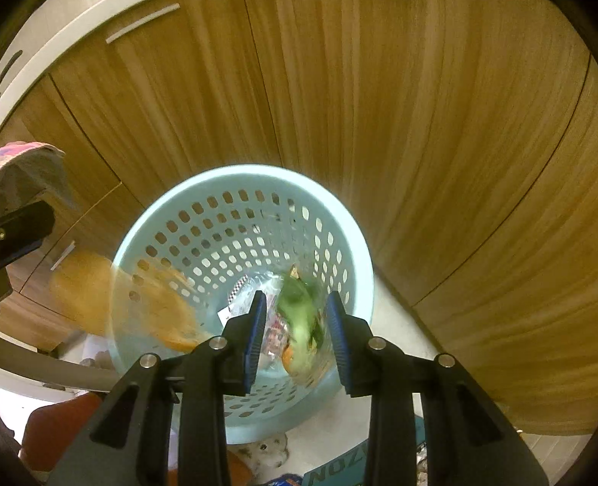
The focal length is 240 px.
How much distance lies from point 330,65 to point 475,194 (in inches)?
12.17

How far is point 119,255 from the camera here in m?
0.21

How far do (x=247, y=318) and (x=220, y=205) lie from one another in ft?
0.72

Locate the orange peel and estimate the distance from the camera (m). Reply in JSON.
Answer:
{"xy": [120, 296], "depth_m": 0.198}

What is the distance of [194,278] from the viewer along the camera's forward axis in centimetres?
32.7

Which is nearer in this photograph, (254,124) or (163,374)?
(163,374)

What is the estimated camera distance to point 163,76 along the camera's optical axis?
308 mm

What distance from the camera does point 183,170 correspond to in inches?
19.85

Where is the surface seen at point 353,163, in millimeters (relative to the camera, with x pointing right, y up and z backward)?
(111, 163, -453)

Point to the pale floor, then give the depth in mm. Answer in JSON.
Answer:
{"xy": [391, 315], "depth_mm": 626}

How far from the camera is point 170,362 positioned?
0.07 meters

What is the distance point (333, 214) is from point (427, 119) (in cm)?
19.0

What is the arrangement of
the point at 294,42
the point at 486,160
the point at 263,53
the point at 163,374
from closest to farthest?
the point at 163,374, the point at 486,160, the point at 294,42, the point at 263,53

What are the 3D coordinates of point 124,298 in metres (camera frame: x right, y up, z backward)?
(-0.194, -0.062, -0.203)

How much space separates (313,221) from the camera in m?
0.24

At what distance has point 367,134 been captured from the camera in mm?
359

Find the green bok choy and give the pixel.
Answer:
(299,315)

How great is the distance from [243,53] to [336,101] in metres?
0.23

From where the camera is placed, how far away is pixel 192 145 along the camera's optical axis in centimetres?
47.0
